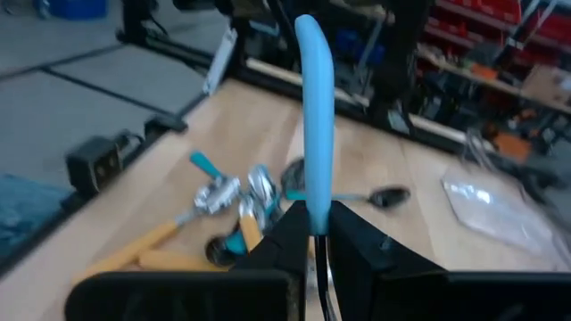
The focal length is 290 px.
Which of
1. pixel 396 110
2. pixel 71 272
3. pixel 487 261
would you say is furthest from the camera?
pixel 396 110

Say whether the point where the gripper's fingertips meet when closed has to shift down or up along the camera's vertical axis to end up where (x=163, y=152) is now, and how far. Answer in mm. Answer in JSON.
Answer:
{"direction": "up", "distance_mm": 30}

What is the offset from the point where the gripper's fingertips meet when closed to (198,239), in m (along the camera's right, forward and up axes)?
(-0.104, 0.196, -0.064)

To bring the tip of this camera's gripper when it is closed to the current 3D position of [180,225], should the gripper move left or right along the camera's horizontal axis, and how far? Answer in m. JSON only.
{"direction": "left", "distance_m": 0.125}

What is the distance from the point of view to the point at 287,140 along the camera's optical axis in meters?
0.521

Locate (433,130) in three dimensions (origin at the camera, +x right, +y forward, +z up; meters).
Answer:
(0.378, 0.743, 0.080)

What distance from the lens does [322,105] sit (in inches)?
4.15

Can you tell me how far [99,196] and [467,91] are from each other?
3.476m

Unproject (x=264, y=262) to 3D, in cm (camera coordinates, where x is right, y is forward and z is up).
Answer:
(-0.5, 6.1, -2.1)

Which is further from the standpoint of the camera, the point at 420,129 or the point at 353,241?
the point at 420,129

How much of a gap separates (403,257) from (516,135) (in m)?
3.225

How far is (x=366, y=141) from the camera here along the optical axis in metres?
0.609

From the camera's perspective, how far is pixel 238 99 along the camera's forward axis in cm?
59.7

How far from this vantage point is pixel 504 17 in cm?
336.4

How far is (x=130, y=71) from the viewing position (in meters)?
2.313

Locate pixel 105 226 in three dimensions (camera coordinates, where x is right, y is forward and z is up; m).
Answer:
(-0.179, 0.285, -0.065)

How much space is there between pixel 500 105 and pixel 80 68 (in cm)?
371.6

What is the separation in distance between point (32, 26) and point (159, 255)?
329.9 centimetres

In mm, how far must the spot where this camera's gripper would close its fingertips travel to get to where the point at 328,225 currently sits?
17

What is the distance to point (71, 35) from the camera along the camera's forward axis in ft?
8.441

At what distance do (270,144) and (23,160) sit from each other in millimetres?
1457

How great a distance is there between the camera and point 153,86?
7.258 feet

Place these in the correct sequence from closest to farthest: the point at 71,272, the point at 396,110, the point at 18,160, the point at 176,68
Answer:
the point at 71,272, the point at 396,110, the point at 18,160, the point at 176,68

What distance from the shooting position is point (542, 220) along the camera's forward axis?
0.552m

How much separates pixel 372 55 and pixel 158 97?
6.432ft

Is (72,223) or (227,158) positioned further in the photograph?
(227,158)

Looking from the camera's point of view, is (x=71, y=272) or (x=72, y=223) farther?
(x=72, y=223)
